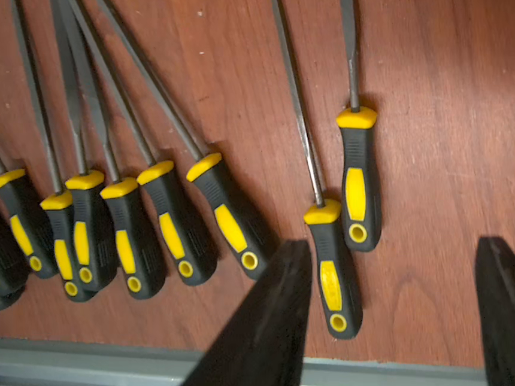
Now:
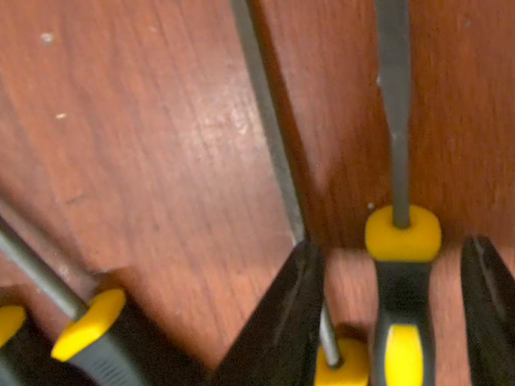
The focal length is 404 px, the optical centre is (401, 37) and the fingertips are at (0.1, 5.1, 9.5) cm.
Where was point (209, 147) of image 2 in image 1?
[266, 72]
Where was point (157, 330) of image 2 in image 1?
[235, 180]
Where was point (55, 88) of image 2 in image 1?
[200, 38]
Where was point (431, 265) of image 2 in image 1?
[370, 131]
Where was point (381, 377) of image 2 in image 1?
[342, 207]
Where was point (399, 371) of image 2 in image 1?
[353, 198]
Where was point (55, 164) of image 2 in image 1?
[196, 79]
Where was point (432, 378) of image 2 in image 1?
[374, 208]
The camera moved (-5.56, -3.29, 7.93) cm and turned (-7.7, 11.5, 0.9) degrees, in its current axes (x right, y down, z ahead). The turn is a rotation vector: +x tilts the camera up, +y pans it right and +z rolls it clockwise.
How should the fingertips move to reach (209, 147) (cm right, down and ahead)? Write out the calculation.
In image 1: (266, 72)
Lens distortion: small
With the camera's turn undone = (266, 72) rotated by (7.7, -11.5, -0.9) degrees = (169, 21)
Shift in y = 21 - 147 = -126 px
Pixels from centre = 21 - 37 = -16 px
Depth = (focal length * move down - pixels from centre * move ahead) / shift = (404 * (-3.29) - (-16) * 7.93) / (-126) = (-1329.16 - (-126.88)) / (-126) = -1202.28 / (-126) = 9.5 cm
Right of the camera: about -4.5 cm
Down from the camera: about 2.4 cm
Offset = (right, down, depth) - fingertips = (-4.5, 2.4, 9.5) - (0.1, 5.1, 9.5) = (-4.6, -2.7, 0.0) cm
Between the fingers? no
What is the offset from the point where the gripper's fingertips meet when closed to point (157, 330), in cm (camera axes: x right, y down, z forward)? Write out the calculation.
In image 1: (235, 180)
Lens distortion: small
With the camera's turn undone = (235, 180) rotated by (7.7, -11.5, -0.9) degrees = (142, 137)
Shift in y = 137 - 330 = -193 px
Pixels from centre = 137 - 37 = 100 px
Depth = (focal length * move down - pixels from centre * move ahead) / shift = (404 * (-3.29) - 100 * 7.93) / (-193) = (-1329.16 - 793) / (-193) = -2122.16 / (-193) = 11.0 cm
Right of the camera: about -6.6 cm
Down from the camera: about 7.5 cm
Offset = (right, down, depth) - fingertips = (-6.6, 7.5, 11.0) - (0.1, 5.1, 9.5) = (-6.7, 2.4, 1.5) cm
Between the fingers? no
